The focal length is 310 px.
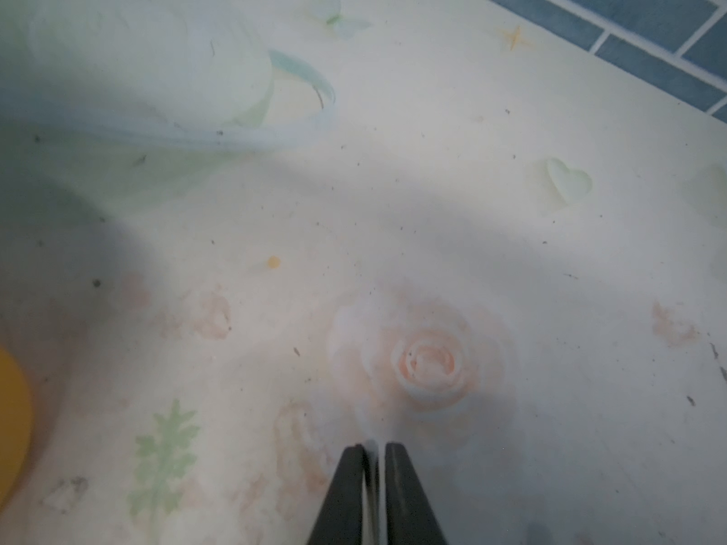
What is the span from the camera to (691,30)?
0.262 metres

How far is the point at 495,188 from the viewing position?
19.6 cm

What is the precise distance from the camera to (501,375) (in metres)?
0.148

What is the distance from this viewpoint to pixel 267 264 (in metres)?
0.149

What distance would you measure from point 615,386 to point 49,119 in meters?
0.320

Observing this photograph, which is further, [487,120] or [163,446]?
[487,120]

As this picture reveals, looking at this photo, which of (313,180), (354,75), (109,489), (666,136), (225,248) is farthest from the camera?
(666,136)

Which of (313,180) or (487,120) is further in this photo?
(487,120)

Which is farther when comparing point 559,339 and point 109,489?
point 559,339

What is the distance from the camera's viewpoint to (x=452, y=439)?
5.21 inches

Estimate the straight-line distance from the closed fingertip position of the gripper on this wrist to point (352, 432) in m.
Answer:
0.035

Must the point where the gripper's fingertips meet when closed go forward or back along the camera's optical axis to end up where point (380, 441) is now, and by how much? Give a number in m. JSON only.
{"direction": "forward", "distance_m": 0.033}

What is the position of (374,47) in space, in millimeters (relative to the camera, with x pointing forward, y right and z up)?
(230, 8, 155)

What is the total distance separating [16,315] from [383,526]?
165 millimetres

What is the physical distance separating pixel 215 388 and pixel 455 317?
11.4cm

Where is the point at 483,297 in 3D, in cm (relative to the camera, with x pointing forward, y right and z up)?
(16.3, 6.4, -1.3)

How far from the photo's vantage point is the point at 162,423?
4.60 inches

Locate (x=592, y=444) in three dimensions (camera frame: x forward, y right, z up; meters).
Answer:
(0.142, 0.109, -0.076)

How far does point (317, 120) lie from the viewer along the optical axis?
19.1 centimetres

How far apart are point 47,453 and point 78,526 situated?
2.6 cm

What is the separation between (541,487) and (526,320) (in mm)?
72

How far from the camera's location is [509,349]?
154 mm

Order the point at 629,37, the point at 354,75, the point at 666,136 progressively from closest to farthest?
the point at 354,75, the point at 666,136, the point at 629,37

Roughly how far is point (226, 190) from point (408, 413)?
13.7 cm

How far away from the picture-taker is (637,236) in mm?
201

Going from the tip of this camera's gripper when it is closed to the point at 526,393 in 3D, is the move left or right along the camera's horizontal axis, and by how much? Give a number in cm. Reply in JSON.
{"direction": "right", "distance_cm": 7.8}

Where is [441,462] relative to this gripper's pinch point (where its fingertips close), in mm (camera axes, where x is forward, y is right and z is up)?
(34, 32, -22)
